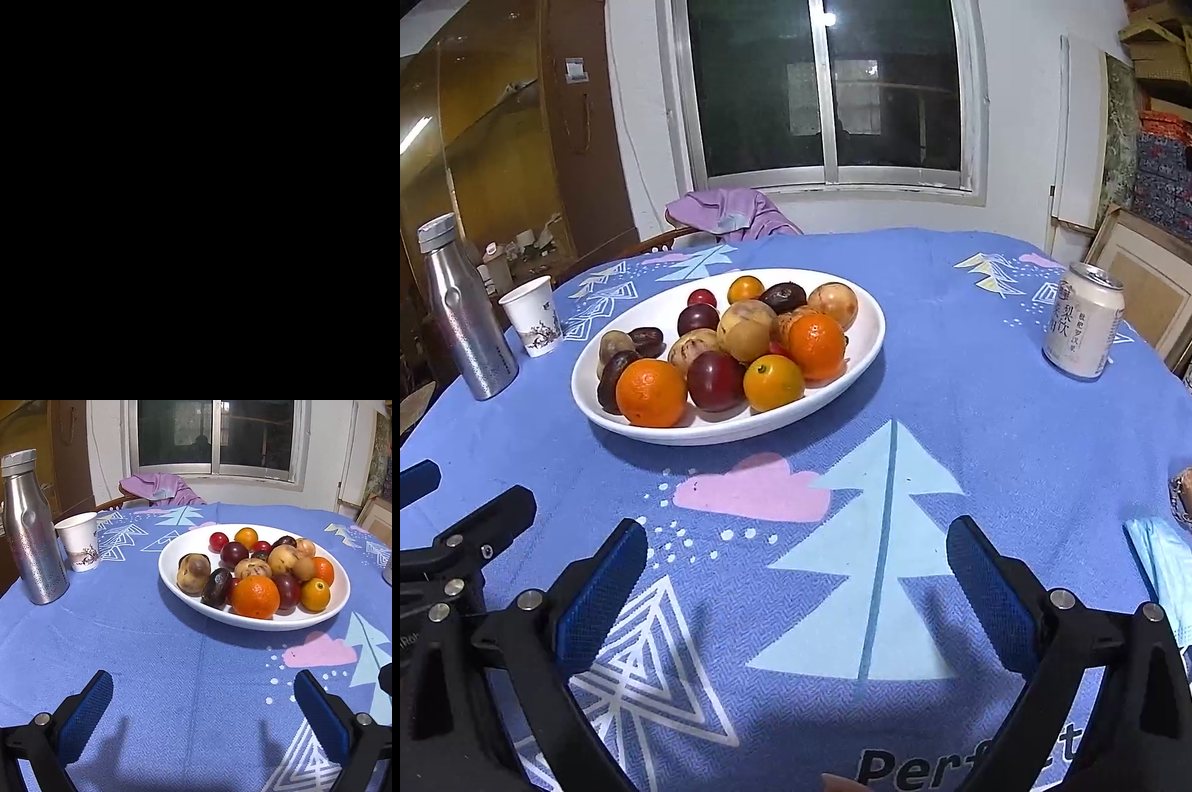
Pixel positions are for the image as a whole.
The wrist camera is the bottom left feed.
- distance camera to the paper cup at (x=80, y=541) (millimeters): 303
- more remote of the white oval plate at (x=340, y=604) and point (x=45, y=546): point (x=45, y=546)
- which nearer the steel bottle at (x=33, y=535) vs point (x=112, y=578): steel bottle at (x=33, y=535)
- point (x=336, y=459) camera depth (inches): 42
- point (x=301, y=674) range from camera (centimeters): 10
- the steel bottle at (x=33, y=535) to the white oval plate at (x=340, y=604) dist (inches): 15
